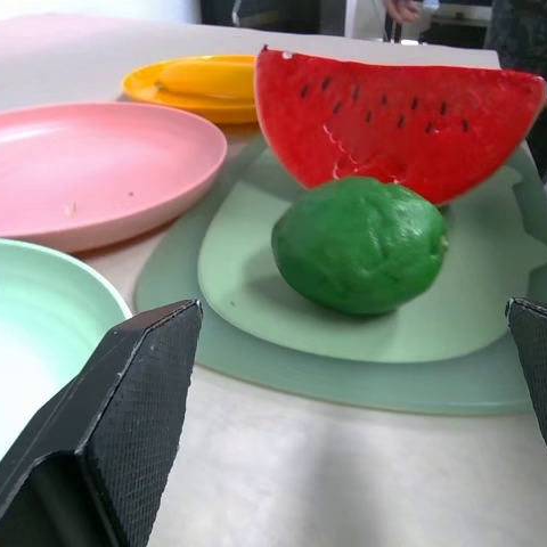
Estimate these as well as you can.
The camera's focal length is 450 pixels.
width across the green fruit @ x=358, y=245: 6 cm
range to the green fruit @ x=358, y=245: 16 cm
